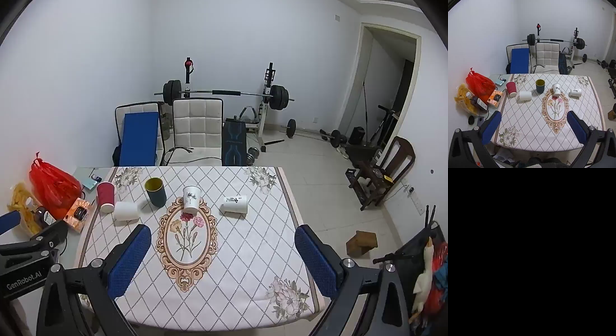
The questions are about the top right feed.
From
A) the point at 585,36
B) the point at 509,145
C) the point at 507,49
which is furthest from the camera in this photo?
the point at 585,36

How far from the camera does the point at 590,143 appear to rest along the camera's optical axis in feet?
0.138

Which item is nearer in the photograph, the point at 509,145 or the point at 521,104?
the point at 509,145

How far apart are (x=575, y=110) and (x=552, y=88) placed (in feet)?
0.907

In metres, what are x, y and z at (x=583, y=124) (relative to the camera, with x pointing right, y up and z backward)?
(0.061, -0.047, -0.070)

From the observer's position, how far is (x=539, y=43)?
3.828ft

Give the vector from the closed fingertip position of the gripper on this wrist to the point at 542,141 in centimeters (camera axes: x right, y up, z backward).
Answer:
(6.0, -32.2, -27.8)

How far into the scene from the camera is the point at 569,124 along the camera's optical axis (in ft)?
1.500

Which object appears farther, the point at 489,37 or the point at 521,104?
the point at 489,37

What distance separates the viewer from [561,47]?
2105 millimetres

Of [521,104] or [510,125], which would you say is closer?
[510,125]

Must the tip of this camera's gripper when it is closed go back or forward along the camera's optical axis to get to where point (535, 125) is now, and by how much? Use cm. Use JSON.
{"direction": "forward", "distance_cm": 35.5}

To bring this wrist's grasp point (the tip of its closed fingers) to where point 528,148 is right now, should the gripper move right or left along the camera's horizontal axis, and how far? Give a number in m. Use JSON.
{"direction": "left", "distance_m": 0.029}

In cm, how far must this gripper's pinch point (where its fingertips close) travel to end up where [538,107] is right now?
46.8

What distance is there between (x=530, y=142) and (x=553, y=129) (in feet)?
0.575

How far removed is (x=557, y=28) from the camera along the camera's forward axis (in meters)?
1.688

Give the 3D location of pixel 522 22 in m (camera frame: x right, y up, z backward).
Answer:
(-0.251, 1.655, -1.631)

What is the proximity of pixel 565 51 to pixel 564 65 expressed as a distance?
0.727 meters

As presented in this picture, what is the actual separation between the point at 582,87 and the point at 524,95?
548 mm

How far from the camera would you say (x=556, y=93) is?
0.584m

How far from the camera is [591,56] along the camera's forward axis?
211.1 centimetres

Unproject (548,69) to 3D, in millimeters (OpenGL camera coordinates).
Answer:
(278, 243, -1322)

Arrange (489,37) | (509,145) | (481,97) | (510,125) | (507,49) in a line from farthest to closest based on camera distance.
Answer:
1. (507,49)
2. (489,37)
3. (481,97)
4. (510,125)
5. (509,145)

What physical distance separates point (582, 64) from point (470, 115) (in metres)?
2.854

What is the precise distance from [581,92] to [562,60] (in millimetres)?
1569

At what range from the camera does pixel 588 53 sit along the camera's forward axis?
205.2 cm

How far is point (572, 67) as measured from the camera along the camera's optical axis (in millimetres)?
1984
